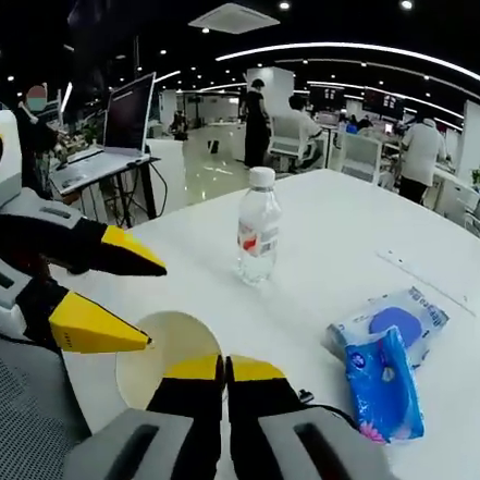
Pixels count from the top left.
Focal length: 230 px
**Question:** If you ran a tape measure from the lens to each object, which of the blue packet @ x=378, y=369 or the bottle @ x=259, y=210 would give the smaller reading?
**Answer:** The blue packet.

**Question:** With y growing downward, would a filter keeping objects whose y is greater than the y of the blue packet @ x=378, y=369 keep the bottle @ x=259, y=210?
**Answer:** No.

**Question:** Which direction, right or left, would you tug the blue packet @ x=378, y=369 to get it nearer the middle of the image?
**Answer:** Left.

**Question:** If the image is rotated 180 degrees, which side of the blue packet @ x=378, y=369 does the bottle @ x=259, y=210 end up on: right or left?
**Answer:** Right.

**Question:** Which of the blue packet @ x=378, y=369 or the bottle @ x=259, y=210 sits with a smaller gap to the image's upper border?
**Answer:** The bottle.

